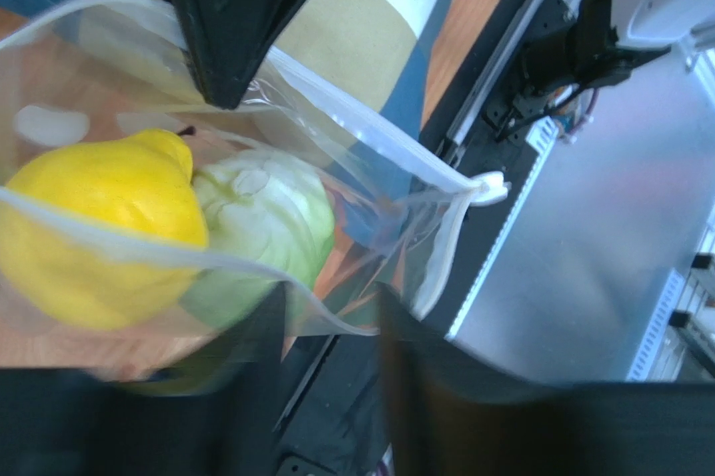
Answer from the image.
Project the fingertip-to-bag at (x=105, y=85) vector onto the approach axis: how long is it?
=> 0.212 meters
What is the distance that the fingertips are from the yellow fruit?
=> 0.082 meters
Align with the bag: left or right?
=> left
